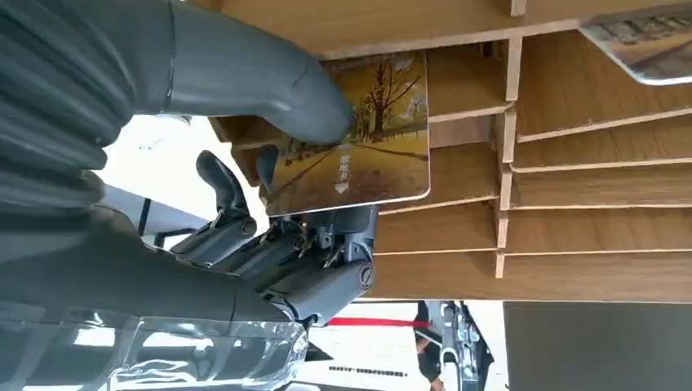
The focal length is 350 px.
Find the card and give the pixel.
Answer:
(358,138)

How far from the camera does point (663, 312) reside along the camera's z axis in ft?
0.70

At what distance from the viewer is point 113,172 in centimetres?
39.9
